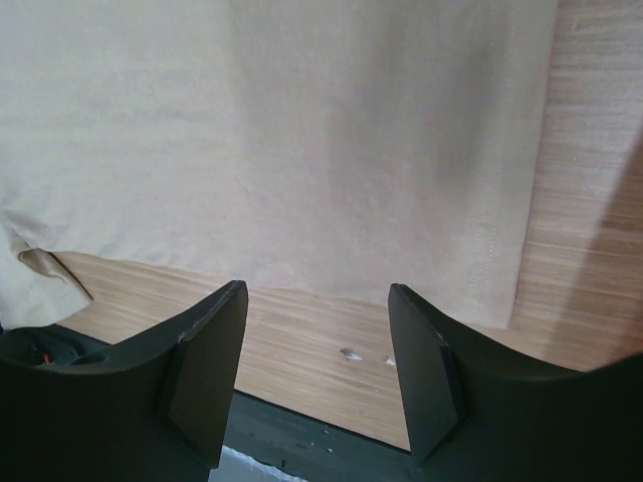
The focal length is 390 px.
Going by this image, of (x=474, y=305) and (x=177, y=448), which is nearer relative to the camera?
(x=177, y=448)

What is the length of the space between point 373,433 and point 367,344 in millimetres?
103

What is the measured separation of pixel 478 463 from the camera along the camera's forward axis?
0.229ft

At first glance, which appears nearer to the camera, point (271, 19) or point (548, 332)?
point (271, 19)

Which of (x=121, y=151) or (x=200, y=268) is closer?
(x=121, y=151)

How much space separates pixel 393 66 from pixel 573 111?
0.238ft

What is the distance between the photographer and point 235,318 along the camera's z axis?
0.128 metres

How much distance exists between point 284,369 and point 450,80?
24.9 cm

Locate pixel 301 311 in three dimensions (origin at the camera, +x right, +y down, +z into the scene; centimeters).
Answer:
(-1.5, 5.0, 27.6)

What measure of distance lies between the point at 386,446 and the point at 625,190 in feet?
0.858

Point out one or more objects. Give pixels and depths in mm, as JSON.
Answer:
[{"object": "hem", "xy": [515, 171], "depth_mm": 169}]

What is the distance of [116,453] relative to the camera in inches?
2.41

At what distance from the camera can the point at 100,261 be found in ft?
1.152

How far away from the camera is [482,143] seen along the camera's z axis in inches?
6.64

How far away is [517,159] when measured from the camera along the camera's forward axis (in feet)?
0.545

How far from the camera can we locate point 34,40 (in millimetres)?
239

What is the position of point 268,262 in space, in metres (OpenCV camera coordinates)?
(-0.036, 0.015, 0.262)

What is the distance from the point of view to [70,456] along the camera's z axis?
0.052 metres
